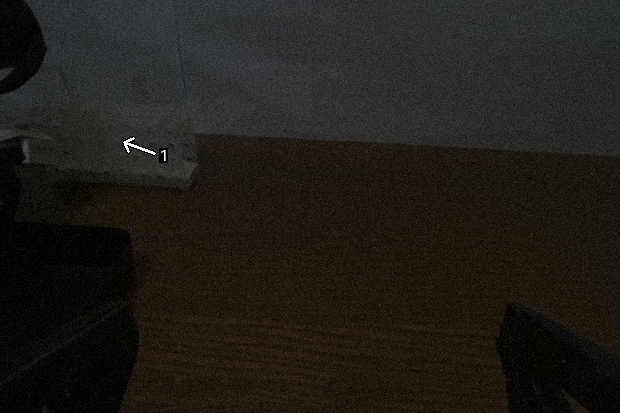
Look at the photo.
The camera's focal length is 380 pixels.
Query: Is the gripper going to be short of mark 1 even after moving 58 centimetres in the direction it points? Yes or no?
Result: no
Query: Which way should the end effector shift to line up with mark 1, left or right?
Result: To reach mark 1, the hand has to go left.
